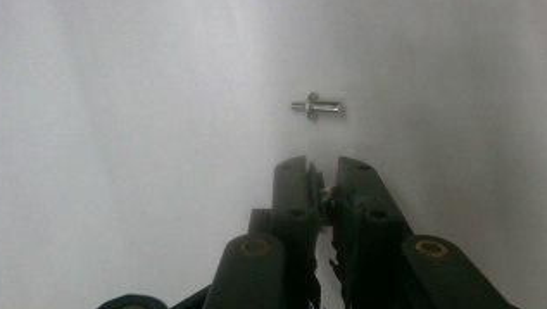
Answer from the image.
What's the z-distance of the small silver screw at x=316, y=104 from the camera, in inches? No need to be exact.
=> About 5 in.
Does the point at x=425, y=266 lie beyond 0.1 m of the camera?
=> No.
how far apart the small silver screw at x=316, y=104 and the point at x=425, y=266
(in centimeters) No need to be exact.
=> About 7 cm.
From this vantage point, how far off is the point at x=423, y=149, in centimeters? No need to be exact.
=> About 13 cm.
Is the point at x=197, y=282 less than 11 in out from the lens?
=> Yes.
